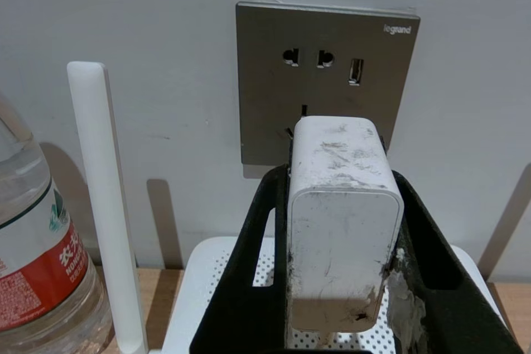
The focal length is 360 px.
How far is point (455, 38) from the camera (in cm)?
18.4
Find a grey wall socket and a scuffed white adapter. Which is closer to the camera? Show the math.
Grey wall socket: pixel (326, 71), depth ≈ 18.4 cm
Scuffed white adapter: pixel (343, 223), depth ≈ 9.8 cm
Compare the depths: 9.8 < 18.4
Closer: scuffed white adapter
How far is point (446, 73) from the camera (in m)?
0.194
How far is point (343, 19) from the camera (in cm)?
17.0
